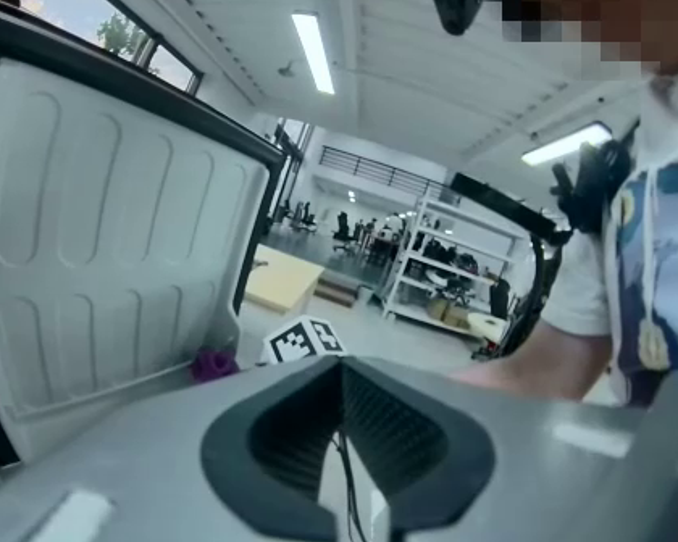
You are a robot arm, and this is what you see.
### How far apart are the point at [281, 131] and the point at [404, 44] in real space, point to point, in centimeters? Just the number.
300.4

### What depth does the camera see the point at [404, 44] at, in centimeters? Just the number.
150.4

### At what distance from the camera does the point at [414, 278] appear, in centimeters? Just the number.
357.6

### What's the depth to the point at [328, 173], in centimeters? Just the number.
419.9

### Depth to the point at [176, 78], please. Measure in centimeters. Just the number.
203.4

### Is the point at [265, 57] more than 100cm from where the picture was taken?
Yes.

